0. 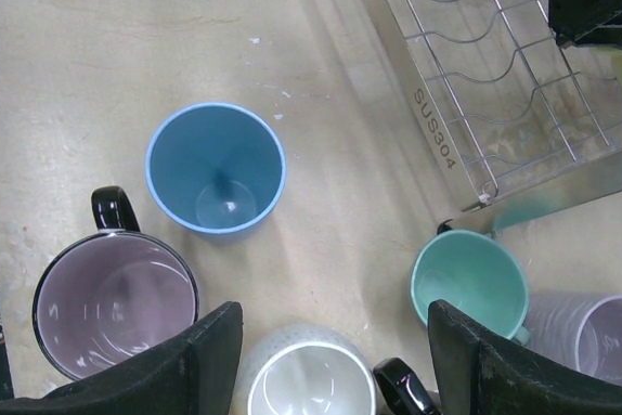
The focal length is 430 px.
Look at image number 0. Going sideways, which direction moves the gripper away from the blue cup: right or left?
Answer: right
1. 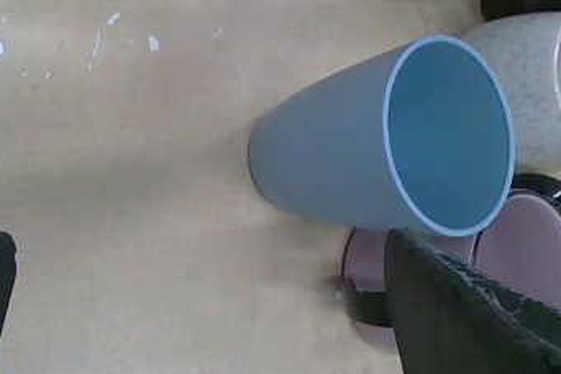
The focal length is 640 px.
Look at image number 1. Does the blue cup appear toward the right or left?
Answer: right
